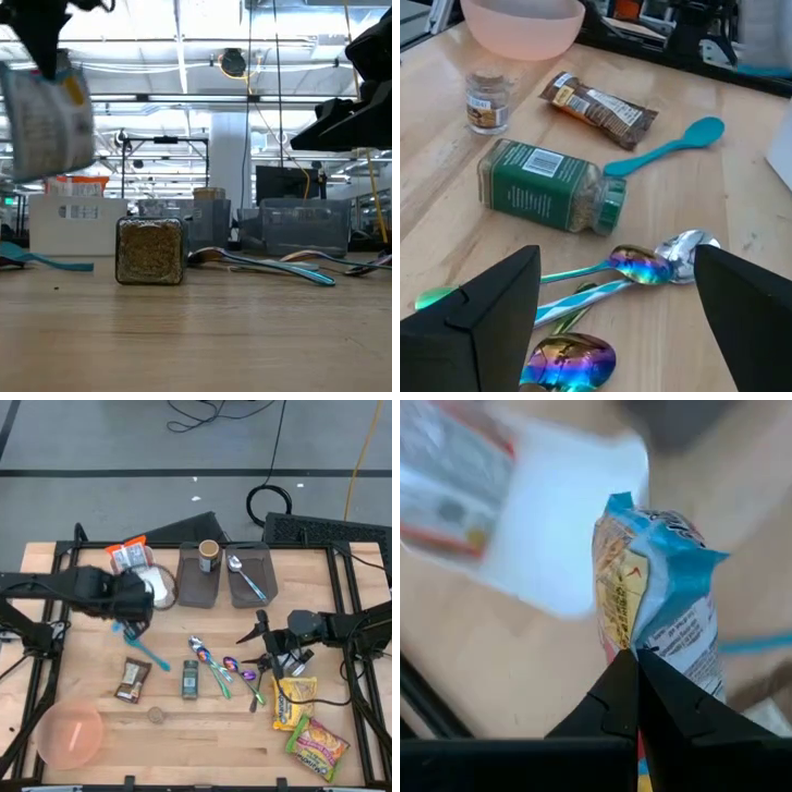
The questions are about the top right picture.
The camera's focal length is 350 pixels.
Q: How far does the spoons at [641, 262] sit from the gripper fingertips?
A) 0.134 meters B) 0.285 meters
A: A
